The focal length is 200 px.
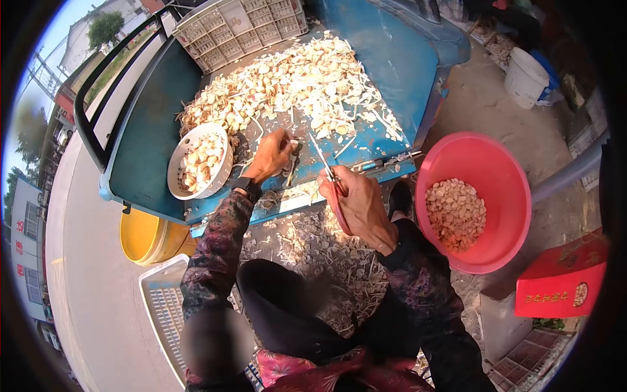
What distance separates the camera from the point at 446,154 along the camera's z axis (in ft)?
1.957

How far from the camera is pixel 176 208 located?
44.8 cm

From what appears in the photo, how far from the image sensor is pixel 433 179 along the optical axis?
643 millimetres

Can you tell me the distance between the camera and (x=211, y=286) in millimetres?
229

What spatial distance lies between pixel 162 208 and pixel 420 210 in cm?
61.8

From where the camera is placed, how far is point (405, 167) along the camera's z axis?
40.5 centimetres

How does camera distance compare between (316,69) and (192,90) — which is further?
(192,90)

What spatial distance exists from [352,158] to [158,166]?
1.578 feet

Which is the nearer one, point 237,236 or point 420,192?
point 237,236

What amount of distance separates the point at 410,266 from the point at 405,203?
52.0cm

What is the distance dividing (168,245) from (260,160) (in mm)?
483

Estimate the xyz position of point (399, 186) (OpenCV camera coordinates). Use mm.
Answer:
(359, -13, 736)

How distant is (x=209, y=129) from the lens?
50.1cm

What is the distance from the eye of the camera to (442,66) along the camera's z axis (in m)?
0.192

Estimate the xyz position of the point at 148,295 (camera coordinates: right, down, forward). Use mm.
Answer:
(-613, 407, 502)

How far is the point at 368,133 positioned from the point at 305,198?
205 mm

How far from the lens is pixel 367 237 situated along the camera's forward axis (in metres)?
0.259

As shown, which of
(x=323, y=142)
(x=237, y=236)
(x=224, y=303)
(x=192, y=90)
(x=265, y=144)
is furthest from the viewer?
(x=192, y=90)

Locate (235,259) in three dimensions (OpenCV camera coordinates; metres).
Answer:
(-0.122, 0.115, 0.304)

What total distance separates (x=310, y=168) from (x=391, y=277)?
275mm

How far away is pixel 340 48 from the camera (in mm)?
466

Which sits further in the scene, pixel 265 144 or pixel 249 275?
pixel 265 144

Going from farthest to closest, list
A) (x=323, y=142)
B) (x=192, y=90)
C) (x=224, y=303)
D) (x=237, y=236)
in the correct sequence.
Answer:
(x=192, y=90) → (x=323, y=142) → (x=237, y=236) → (x=224, y=303)
